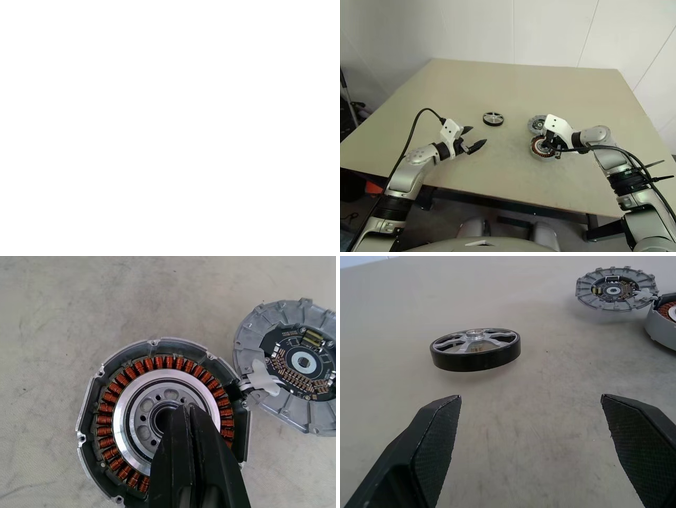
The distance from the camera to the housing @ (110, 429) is 10.4 centimetres.
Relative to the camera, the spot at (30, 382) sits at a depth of 12.5 centimetres.
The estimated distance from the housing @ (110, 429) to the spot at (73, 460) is 3.6 centimetres.
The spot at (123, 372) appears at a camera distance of 11.5 centimetres.
